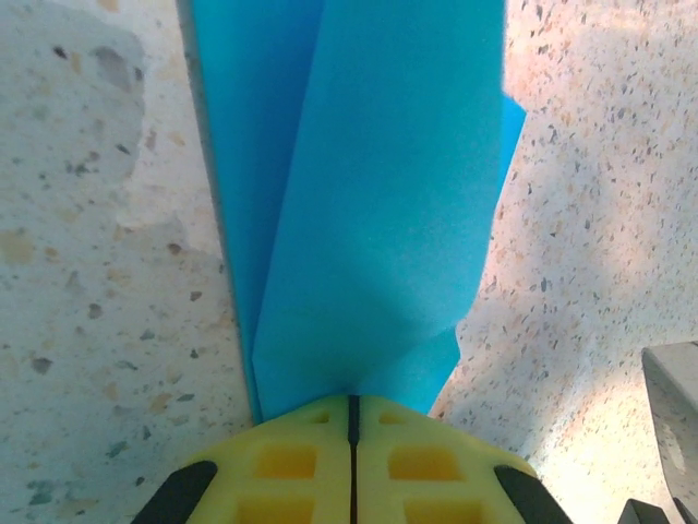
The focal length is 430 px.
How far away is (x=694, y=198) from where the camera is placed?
0.617 ft

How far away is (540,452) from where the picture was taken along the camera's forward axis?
6.56 inches

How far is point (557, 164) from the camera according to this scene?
0.386 feet

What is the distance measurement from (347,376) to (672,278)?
0.192 m

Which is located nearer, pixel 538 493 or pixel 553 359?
pixel 538 493

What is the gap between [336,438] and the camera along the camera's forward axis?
7.0cm

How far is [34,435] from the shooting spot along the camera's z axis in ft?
0.197

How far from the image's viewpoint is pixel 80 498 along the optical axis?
0.218ft

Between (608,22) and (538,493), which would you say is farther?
(608,22)

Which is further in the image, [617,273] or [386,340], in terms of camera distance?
[617,273]

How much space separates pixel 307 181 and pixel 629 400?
0.225 meters

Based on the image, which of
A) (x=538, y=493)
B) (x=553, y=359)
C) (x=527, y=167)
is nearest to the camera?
(x=538, y=493)

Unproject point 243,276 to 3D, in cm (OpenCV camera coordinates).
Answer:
(-1.8, 0.3, 7.1)

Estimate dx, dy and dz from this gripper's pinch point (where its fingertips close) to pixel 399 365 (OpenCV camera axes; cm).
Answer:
(1.0, -1.1, 0.1)

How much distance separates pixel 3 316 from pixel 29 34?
0.113ft

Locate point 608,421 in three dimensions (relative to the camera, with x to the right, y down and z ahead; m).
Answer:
(0.126, 0.078, 0.205)

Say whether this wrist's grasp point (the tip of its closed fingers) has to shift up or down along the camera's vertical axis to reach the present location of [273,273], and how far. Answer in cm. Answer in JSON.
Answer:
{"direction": "up", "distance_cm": 3.2}

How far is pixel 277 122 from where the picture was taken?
0.067 m

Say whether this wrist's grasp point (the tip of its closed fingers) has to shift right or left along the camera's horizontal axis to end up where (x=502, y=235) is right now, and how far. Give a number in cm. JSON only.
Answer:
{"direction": "right", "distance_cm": 3.9}

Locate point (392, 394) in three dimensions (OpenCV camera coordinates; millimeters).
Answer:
(10, 30, 96)

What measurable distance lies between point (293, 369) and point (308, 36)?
5.8 cm

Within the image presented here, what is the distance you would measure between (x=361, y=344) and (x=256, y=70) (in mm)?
54

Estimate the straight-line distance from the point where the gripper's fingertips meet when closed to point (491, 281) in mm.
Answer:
52

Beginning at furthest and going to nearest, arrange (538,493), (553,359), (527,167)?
(553,359) → (527,167) → (538,493)

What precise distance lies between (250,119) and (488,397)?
10.9cm

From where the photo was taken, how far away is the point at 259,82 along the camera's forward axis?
0.063 meters

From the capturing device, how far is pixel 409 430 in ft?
0.239
